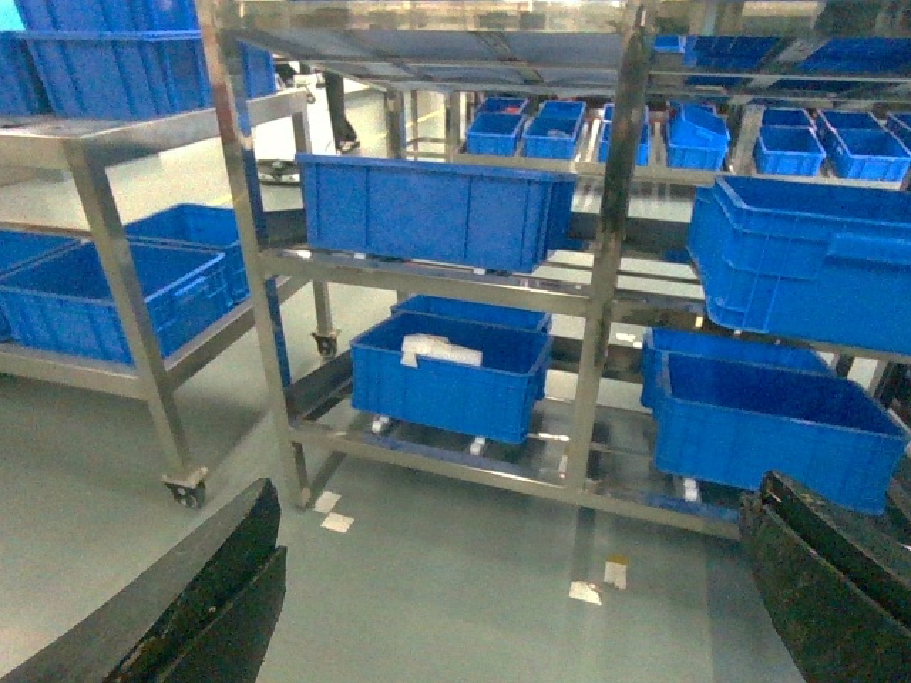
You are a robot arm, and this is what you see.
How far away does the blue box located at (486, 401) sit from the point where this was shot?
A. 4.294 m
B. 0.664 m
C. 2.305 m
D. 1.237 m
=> D. 1.237 m
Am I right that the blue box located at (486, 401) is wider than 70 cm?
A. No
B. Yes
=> A. No
